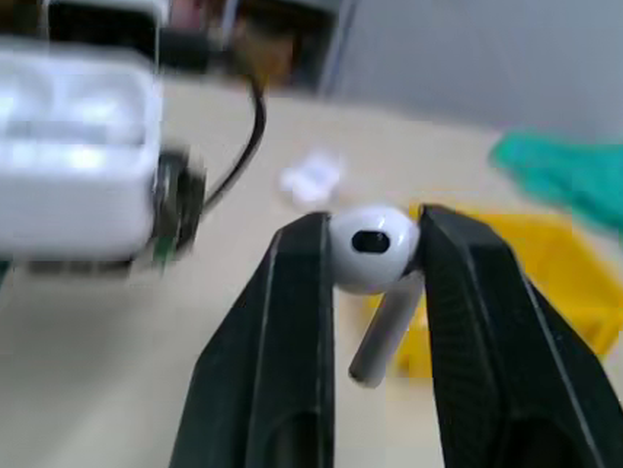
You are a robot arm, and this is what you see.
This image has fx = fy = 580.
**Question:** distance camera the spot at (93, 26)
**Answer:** Close to 21.3 cm.

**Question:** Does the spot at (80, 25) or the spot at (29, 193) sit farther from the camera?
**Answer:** Farther: the spot at (80, 25)

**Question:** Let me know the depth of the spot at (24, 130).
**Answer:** 13.6 cm or so.

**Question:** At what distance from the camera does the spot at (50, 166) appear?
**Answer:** Looks like 13.8 cm.

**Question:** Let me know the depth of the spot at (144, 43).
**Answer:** I'd estimate 22.1 cm.

